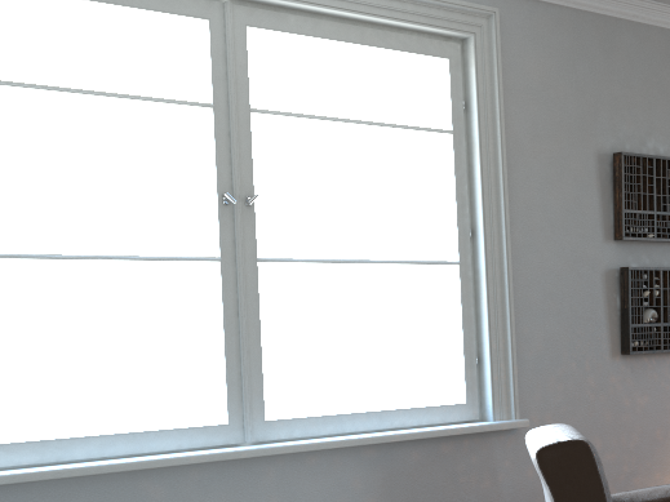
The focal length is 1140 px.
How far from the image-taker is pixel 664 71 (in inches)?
223

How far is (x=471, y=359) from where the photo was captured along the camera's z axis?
190 inches

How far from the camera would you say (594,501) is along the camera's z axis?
11.2 feet

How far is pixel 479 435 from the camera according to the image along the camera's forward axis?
4.76 meters

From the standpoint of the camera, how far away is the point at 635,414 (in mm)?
5311

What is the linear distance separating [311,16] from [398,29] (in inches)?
16.6

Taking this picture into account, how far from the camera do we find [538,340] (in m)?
5.01

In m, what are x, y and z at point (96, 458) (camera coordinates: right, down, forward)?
(-0.80, 0.70, 3.91)

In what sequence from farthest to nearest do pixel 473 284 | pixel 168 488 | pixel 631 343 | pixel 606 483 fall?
pixel 631 343 → pixel 473 284 → pixel 168 488 → pixel 606 483

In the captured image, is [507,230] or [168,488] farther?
[507,230]

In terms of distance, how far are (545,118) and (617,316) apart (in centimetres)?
100

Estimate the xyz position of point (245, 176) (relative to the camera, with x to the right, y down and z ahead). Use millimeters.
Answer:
(-323, -273, 4319)

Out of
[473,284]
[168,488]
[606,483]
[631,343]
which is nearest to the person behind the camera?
[606,483]

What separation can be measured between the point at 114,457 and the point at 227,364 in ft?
1.72

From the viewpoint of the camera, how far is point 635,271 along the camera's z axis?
530cm

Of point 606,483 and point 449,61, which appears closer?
point 606,483

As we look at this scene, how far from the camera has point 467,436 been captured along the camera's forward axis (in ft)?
15.5

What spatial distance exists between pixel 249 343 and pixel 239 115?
84 cm

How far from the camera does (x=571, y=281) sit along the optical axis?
16.9 feet

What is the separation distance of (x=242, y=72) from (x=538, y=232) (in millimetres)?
1546

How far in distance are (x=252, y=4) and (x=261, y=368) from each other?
1.37 metres

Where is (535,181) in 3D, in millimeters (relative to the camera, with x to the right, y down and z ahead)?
(894, -313, 5089)
